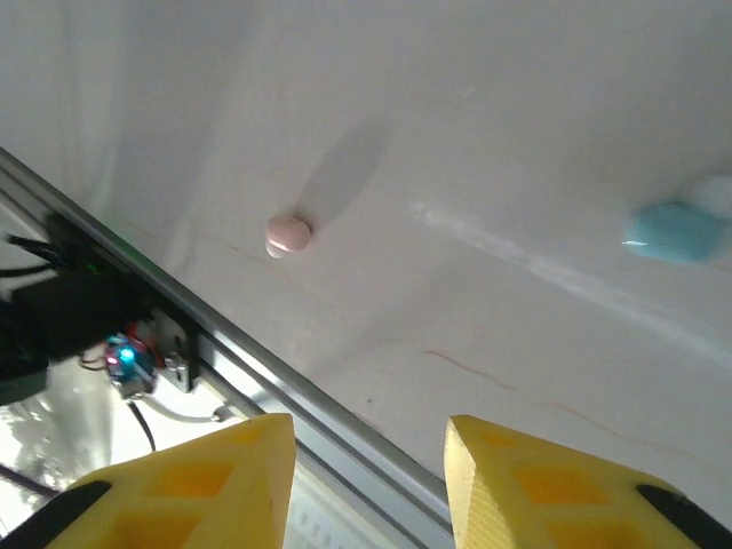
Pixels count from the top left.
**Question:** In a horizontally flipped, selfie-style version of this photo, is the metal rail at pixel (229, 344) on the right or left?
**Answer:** Right.

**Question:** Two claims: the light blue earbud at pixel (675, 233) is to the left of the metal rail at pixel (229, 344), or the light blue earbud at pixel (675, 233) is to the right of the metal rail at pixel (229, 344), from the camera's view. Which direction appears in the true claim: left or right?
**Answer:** Right.

